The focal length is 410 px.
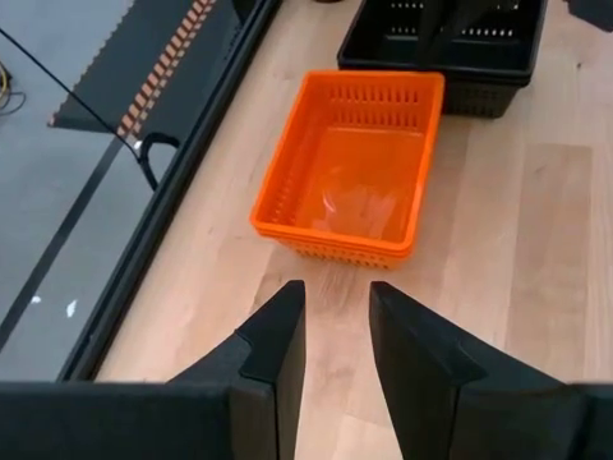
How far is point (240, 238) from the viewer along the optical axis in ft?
1.23

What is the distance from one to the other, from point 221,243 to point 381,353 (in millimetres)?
300

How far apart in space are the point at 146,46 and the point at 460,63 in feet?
6.44

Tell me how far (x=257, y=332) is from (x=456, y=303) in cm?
26.0

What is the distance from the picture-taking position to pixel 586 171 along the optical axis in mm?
328

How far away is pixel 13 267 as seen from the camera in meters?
1.57

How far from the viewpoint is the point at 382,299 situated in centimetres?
9.4

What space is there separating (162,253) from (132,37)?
81.01 inches

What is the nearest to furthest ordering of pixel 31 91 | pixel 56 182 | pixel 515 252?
1. pixel 515 252
2. pixel 56 182
3. pixel 31 91

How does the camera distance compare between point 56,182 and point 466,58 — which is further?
point 56,182

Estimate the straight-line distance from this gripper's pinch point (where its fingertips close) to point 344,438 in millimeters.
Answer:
210

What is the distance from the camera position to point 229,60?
18.43 inches

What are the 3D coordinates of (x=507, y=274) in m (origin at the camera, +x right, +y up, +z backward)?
(0.148, -0.032, -0.306)

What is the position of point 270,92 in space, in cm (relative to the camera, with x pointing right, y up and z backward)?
(-4.0, 15.1, -45.5)

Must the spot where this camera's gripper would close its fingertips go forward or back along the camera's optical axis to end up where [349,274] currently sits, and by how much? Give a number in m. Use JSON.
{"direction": "forward", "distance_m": 0.224}

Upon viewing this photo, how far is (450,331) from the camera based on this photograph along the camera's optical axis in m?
0.08

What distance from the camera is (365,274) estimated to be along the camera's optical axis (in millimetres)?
331

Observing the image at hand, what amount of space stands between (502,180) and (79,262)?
60.63 inches

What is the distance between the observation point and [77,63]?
2084mm

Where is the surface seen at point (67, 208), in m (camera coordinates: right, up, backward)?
(-0.971, 0.085, -1.648)

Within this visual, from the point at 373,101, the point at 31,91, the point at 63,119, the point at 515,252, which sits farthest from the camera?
the point at 31,91

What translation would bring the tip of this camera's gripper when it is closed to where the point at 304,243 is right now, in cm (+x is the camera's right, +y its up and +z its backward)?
(-0.9, 1.0, -18.7)

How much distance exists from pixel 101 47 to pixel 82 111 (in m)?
0.42

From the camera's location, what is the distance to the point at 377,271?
32.9cm

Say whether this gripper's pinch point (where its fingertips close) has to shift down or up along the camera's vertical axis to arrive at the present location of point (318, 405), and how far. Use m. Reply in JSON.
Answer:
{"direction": "down", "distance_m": 0.105}

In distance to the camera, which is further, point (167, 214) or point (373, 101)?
point (167, 214)
